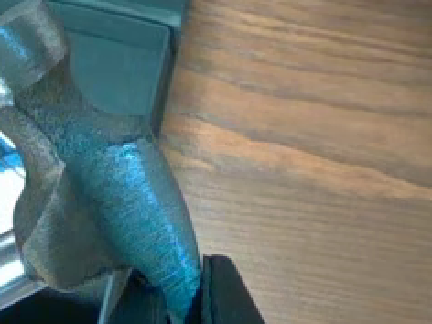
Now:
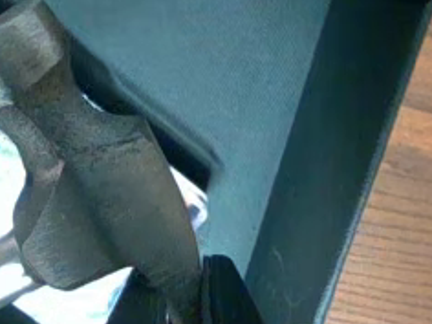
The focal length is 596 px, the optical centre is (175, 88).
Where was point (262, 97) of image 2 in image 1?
hidden
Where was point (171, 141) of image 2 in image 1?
hidden
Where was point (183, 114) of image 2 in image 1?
hidden
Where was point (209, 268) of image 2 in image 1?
on the gripper
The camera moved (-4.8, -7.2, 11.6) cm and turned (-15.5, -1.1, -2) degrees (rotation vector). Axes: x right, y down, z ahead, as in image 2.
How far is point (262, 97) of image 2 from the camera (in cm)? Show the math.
Match in image 1: hidden, so can't triangulate
Depth ≈ 20.5 cm
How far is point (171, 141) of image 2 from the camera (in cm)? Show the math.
Match in image 1: hidden, so can't triangulate
Depth ≈ 20.8 cm
